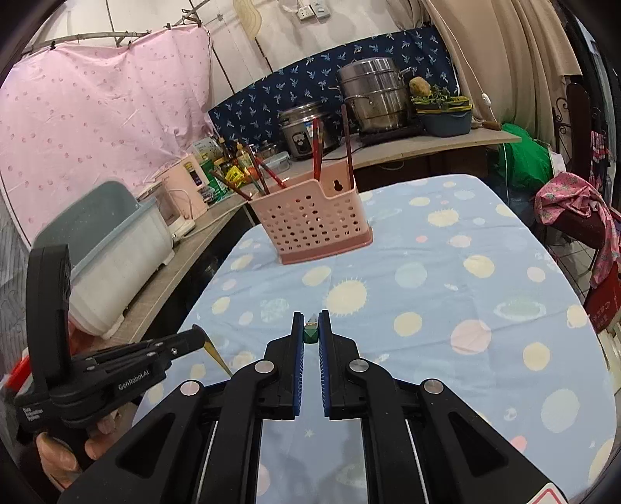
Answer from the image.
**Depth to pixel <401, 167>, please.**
806 mm

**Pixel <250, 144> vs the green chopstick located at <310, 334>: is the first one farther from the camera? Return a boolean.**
true

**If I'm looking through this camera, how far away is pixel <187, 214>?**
841 mm

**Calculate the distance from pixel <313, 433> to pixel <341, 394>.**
189 mm

